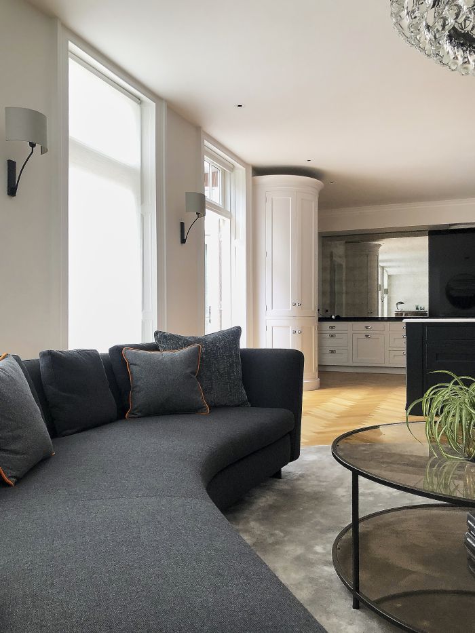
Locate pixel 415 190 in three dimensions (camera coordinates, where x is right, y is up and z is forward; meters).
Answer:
(2.53, 1.79, 7.85)

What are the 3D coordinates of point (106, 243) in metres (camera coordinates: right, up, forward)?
(-0.94, 0.52, 3.98)

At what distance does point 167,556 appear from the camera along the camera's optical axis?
1126 mm

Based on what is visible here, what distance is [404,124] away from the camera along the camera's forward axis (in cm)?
519

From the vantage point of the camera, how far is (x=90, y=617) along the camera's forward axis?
92cm

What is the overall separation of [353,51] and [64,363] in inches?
111

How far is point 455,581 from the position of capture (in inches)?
66.6

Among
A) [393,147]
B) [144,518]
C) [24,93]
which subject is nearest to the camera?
[144,518]

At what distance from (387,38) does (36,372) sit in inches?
116

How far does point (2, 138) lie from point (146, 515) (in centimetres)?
232

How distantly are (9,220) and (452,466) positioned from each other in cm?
244

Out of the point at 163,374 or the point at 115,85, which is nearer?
the point at 163,374

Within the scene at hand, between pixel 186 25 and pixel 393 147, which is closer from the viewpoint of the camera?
pixel 186 25

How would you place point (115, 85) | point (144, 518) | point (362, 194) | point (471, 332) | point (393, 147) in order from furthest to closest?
1. point (362, 194)
2. point (393, 147)
3. point (471, 332)
4. point (115, 85)
5. point (144, 518)

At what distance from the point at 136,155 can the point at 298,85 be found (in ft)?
4.51

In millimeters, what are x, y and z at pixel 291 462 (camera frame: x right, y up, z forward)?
(337, -911, 3451)

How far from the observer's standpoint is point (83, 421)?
7.99 ft

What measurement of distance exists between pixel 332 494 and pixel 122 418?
1.14 metres

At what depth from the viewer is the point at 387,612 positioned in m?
1.56

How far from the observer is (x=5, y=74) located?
294 centimetres

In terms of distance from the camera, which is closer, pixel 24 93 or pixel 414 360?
pixel 24 93

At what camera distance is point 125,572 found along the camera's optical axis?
3.47ft

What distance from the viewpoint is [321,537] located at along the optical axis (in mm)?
2285
